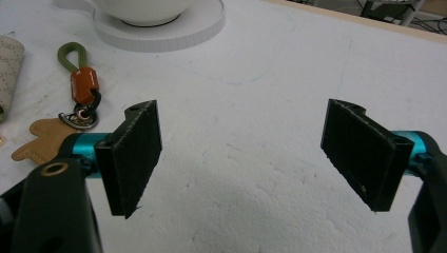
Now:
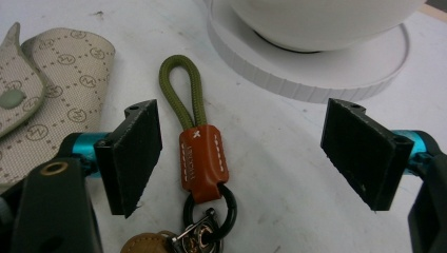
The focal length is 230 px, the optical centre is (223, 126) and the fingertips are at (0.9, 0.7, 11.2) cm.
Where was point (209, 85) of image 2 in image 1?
[94, 56]
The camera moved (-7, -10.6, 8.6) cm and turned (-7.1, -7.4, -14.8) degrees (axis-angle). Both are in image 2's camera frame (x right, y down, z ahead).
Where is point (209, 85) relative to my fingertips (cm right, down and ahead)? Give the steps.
Match in image 1: (94, 56)
Lens distortion: small
Without the rotation = (94, 56) rotated by (7.1, 7.4, 14.8) degrees = (150, 1)
Parallax in y = 1 - 85 = -84 px
Pixels from centre = 1 - 126 = -125 px
Depth = (focal length × move down - pixels from centre × move ahead) / parallax = (230 × (-10.6) - (-125) × 8.6) / (-84) = (-2438 - (-1075)) / (-84) = -1363 / (-84) = 16.2 cm
Right of the camera = (x - centre x) × depth / focal length = (209 - 223) × 16.2 / 230 = -1.0 cm
Down from the camera = (y - centre y) × depth / focal length = (85 - 126) × 16.2 / 230 = -2.9 cm
From the fingertips = (right, down, depth) - fingertips = (-1.0, -2.9, 16.2) - (0.9, 0.7, 11.2) = (-1.9, -3.6, 5.0) cm
Between the fingers? no
